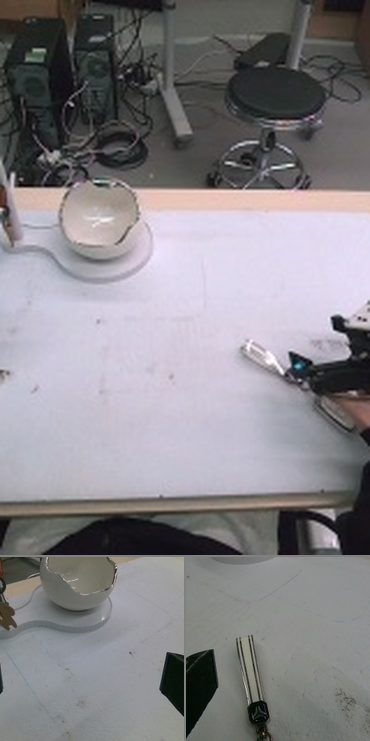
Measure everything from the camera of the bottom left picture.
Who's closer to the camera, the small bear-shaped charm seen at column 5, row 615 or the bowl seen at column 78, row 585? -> the small bear-shaped charm
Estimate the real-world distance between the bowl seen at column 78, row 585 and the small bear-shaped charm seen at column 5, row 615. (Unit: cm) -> 17.1 cm
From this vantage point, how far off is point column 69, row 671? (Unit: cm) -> 25.0 cm
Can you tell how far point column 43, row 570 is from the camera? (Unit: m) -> 0.264 m
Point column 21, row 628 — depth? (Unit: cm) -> 27.5 cm
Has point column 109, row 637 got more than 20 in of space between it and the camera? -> no
